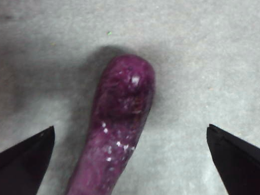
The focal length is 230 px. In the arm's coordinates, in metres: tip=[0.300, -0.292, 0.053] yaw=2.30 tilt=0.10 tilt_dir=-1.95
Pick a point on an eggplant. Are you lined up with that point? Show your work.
Eggplant: pixel (117, 132)
Going straight down, the gripper lands at: (132, 124)
Error right in the picture ≈ -0.009 m
Error up in the picture ≈ -0.005 m
Picture right, in the arm's axes = (cos(yaw), sin(yaw)) = (cos(2.30), sin(2.30)) = (-0.666, 0.746)
Picture up, in the arm's axes = (-sin(yaw), cos(yaw)) = (-0.746, -0.666)
Move = error right * picture right + error up * picture up = -0.009 * (-0.666, 0.746) + (-0.005) * (-0.746, -0.666) = (0.010, -0.003) m
New position = tip + move = (0.300, -0.292) + (0.010, -0.003) = (0.310, -0.295) m
Distance to move = sqrt(0.010^2 + (-0.003)^2) = 0.010 m
Lined up (within 0.02 m)? 0.010 < 0.02, so yes
